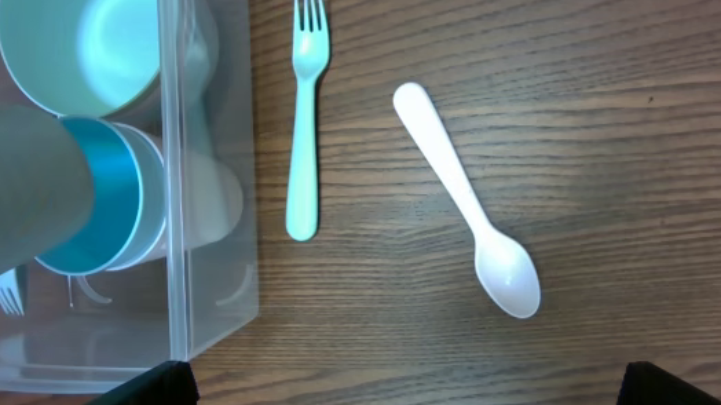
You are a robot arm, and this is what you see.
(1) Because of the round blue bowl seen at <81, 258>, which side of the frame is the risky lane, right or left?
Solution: left
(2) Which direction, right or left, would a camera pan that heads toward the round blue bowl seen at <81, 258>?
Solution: left
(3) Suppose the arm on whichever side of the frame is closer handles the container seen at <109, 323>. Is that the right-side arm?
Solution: no
